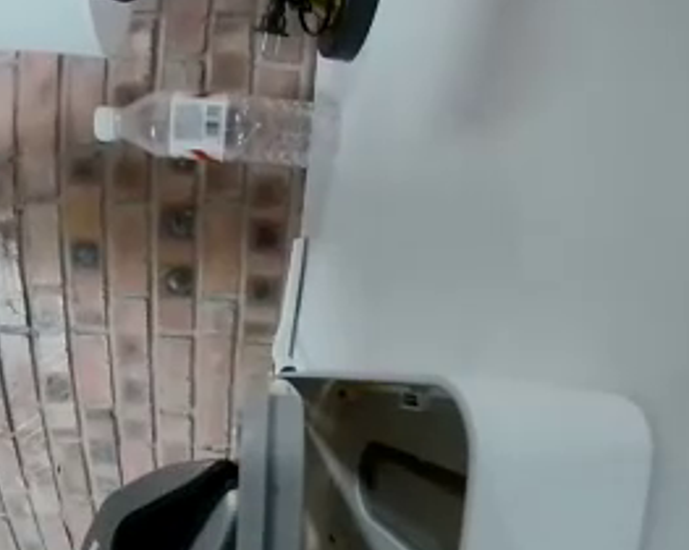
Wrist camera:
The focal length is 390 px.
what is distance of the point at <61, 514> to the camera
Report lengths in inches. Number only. 19.4
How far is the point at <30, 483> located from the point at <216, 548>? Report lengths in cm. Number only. 61.3
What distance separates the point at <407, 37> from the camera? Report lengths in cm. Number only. 25.3
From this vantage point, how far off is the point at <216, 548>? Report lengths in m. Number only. 0.141
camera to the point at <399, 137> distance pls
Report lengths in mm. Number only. 261
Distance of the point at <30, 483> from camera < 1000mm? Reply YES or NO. YES.
